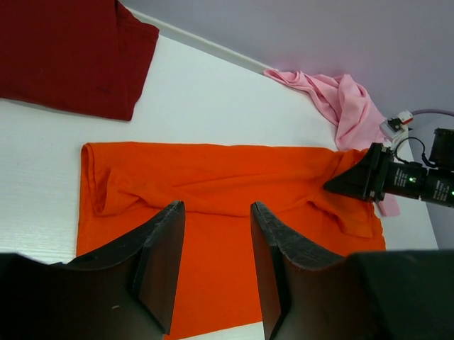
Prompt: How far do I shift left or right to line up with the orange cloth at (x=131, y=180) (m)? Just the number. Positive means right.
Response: -0.127

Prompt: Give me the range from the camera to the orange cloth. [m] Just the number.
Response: 0.380

